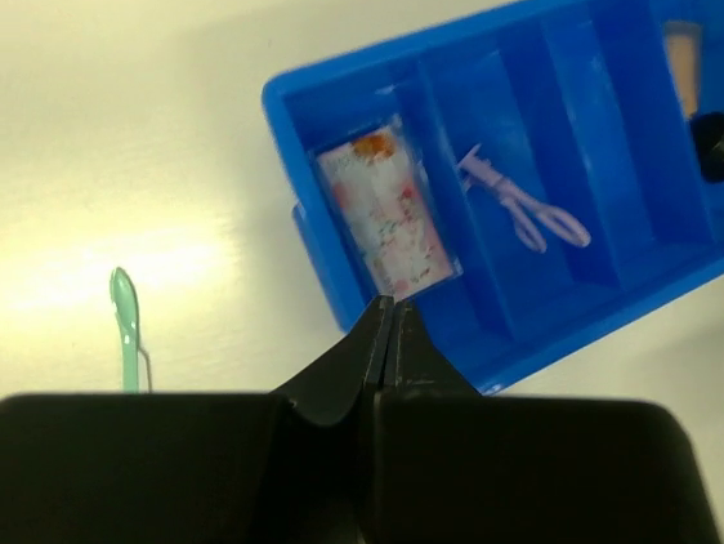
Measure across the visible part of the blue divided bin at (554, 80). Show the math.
Actual span ≈ 19.4 cm
Opposite edges: (516, 3), (616, 328)
Span in the image = sqrt((616 - 516)^2 + (328 - 3)^2) = 340 px
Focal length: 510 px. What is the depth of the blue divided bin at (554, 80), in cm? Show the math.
Distance from the camera = focal length * actual span / span in the image = 510 * 19.4 / 340 = 29.1 cm
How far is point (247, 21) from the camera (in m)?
0.310
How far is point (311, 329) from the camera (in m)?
0.337
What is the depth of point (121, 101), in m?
0.295
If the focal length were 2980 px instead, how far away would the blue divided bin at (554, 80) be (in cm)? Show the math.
Distance from the camera = focal length * actual span / span in the image = 2980 * 19.4 / 340 = 170.0 cm
